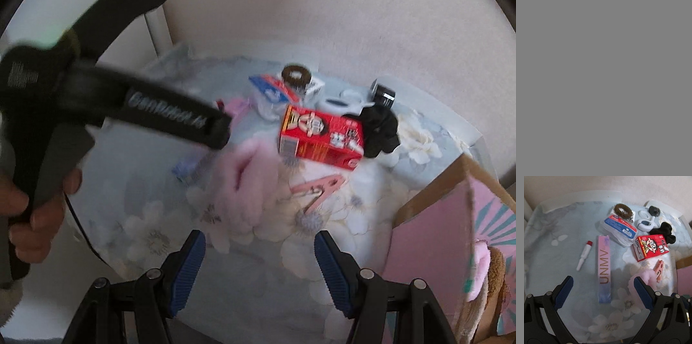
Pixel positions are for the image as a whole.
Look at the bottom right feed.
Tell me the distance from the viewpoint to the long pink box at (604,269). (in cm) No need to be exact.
Around 14 cm

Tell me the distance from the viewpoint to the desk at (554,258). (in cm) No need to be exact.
Around 13 cm

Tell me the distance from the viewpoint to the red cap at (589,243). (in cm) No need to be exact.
Around 15 cm

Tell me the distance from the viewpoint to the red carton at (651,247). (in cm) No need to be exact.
Around 15 cm

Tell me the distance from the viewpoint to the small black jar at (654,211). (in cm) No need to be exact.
Around 19 cm

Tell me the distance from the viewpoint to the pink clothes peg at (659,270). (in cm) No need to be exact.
Around 15 cm

